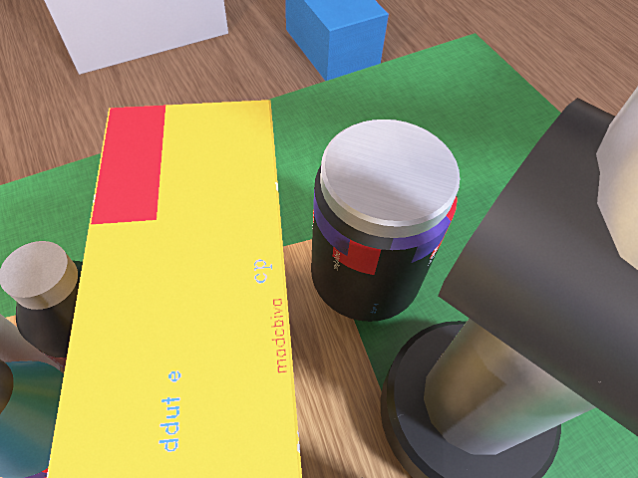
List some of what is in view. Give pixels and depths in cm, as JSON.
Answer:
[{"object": "jar", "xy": [380, 216], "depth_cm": 25.0}]

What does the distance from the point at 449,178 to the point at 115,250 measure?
180 mm

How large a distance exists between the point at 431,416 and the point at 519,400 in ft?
0.321

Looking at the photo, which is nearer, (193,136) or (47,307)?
(193,136)

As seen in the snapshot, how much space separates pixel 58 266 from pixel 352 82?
35.2 cm

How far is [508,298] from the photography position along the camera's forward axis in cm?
14.1

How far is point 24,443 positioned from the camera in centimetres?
19.6

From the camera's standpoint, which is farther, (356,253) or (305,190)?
(305,190)

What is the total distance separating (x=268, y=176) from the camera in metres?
0.166

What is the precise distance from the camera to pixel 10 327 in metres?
0.275

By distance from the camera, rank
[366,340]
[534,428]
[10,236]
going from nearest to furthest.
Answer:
1. [534,428]
2. [366,340]
3. [10,236]

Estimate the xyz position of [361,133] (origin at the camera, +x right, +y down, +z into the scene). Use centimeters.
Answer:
(2.4, -6.1, 28.1)

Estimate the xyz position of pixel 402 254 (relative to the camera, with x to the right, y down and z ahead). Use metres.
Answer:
(0.046, 0.009, 0.268)

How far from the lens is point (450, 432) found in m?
0.267

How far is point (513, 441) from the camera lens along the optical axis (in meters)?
0.241

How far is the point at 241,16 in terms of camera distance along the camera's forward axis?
1.870 meters

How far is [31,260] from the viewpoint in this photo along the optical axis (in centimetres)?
22.9

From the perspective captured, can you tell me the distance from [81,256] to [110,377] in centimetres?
27.9
